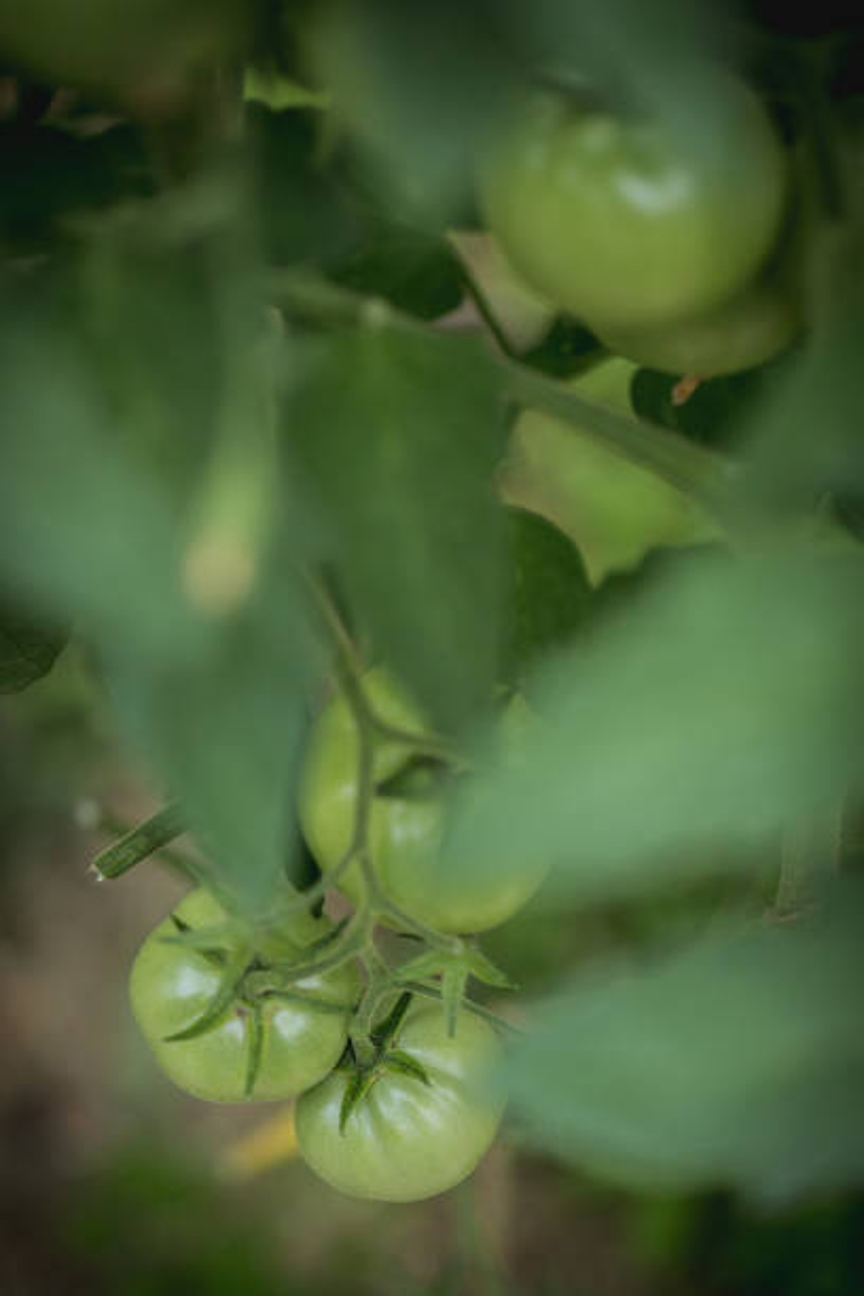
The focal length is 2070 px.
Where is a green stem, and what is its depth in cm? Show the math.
Location: (630, 437)
Opposite edges: (498, 363), (729, 496)
Apparent size = sqrt((729 - 498)**2 + (496 - 363)**2) = 267 px
Actual size ~ 5.8 cm
Distance from the camera = focal length * actual size / apparent size = 2070 * 5.8 / 267 = 45.0 cm
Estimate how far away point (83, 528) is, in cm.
37.9
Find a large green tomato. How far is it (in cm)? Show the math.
Location: (636, 206)
Opposite edges: (486, 210), (784, 200)
Apparent size = sqrt((784 - 486)**2 + (210 - 200)**2) = 298 px
Actual size ~ 6.0 cm
Distance from the camera = focal length * actual size / apparent size = 2070 * 6.0 / 298 = 41.7 cm
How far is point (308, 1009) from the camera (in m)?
0.544
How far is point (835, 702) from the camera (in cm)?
36.6
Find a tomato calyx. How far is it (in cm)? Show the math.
Location: (250, 983)
Opposite edges: (164, 941), (354, 1004)
Apparent size = sqrt((354 - 164)**2 + (1004 - 941)**2) = 200 px
Actual size ~ 5.2 cm
Distance from the camera = focal length * actual size / apparent size = 2070 * 5.2 / 200 = 53.8 cm
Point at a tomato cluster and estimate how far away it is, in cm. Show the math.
Location: (316, 1000)
Opposite edges: (320, 1174), (388, 678)
Apparent size = sqrt((388 - 320)**2 + (1174 - 678)**2) = 501 px
Actual size ~ 13.2 cm
Distance from the camera = focal length * actual size / apparent size = 2070 * 13.2 / 501 = 54.5 cm
